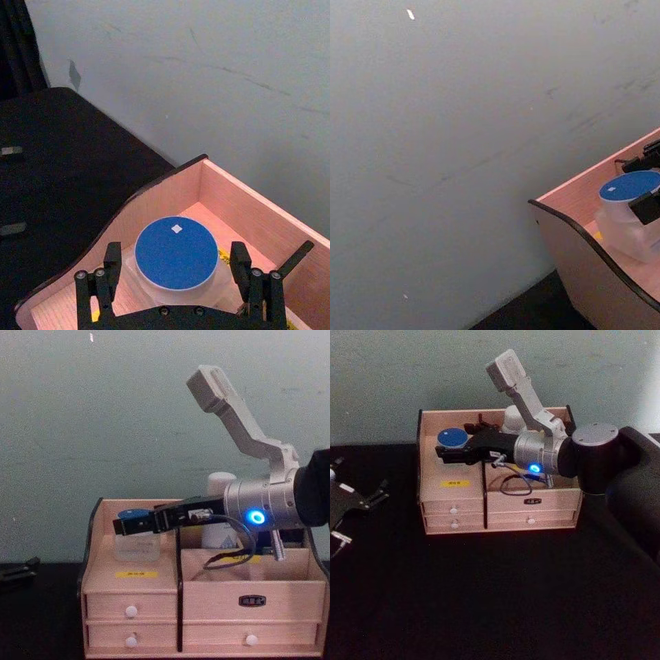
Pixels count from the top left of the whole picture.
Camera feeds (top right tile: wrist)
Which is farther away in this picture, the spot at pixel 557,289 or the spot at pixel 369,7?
spot at pixel 557,289

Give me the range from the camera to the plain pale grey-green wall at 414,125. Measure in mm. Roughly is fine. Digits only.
360

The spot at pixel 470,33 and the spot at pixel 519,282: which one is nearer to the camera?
spot at pixel 470,33

